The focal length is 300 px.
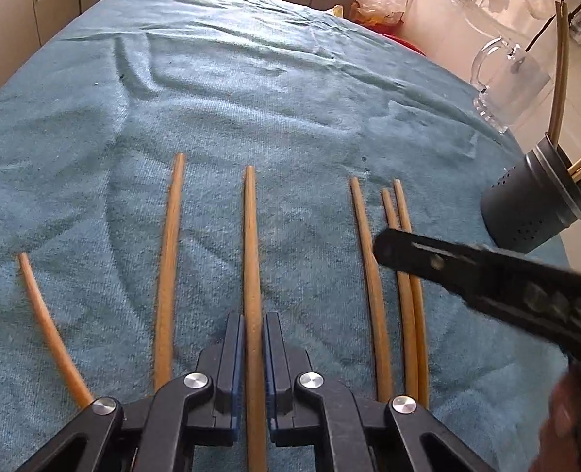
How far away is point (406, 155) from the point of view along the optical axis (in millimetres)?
234

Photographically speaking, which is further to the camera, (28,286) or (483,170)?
(483,170)

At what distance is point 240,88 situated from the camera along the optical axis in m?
0.206

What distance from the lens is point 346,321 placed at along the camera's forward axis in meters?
0.145

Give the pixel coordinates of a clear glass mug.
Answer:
(508,86)

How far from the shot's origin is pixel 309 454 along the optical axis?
0.351ft

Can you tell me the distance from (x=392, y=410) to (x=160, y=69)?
25.1 centimetres

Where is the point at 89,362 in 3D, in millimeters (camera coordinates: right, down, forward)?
(-81, 53, 94)

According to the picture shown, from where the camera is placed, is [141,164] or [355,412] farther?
[141,164]

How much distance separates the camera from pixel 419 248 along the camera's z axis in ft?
0.390

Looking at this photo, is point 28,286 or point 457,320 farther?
point 457,320

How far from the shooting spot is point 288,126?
19.8cm

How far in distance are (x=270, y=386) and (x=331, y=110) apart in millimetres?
213

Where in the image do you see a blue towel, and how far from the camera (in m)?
(256, 81), 0.216 m

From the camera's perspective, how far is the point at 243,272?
138mm

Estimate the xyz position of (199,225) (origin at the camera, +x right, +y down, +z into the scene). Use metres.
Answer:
(-0.045, -0.006, 0.142)

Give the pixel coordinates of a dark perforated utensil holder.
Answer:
[532, 208]

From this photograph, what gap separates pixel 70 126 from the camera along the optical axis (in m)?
0.142

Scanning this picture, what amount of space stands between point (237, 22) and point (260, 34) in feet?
0.130
